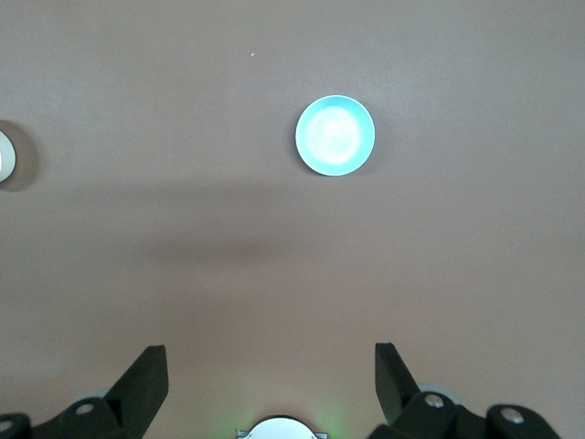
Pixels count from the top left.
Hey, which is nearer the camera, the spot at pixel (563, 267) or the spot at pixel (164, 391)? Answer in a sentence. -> It looks like the spot at pixel (164, 391) is nearer.
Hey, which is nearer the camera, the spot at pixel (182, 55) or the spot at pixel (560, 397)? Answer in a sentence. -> It looks like the spot at pixel (182, 55) is nearer.
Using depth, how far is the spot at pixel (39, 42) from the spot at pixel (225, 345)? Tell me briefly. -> Roughly 59.5 centimeters.
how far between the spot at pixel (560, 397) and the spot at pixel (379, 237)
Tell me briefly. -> Around 48.5 centimeters, point to point.
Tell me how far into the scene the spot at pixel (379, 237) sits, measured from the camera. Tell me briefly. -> Depth: 61.3 centimeters.
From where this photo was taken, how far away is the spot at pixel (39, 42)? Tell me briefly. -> Somewhere near 55.4 centimeters.
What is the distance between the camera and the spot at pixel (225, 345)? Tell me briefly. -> About 66.8 centimeters from the camera.
